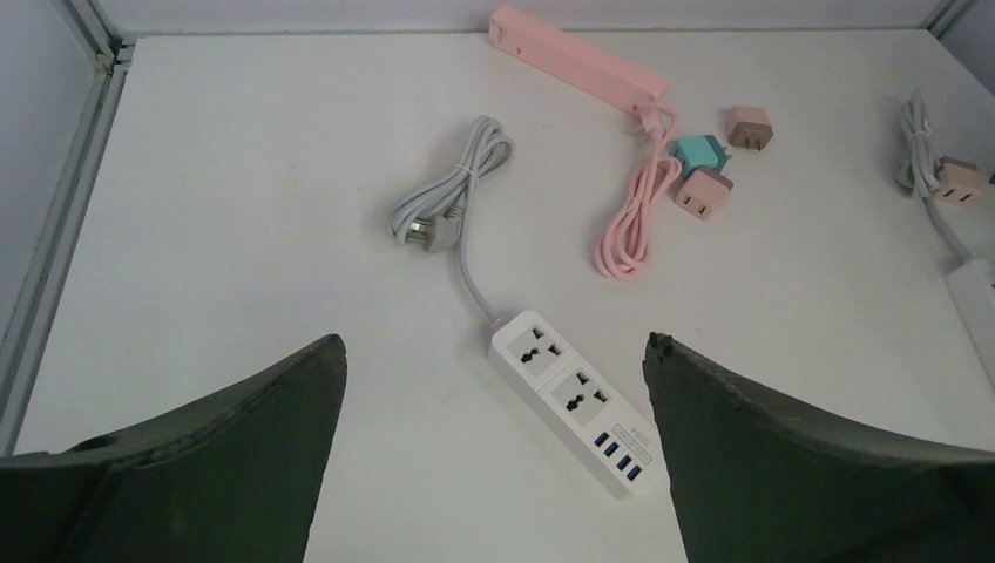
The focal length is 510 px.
1. Is the fingertip distance to the white power strip near [609, 436] shorter than 100 millimetres?
no
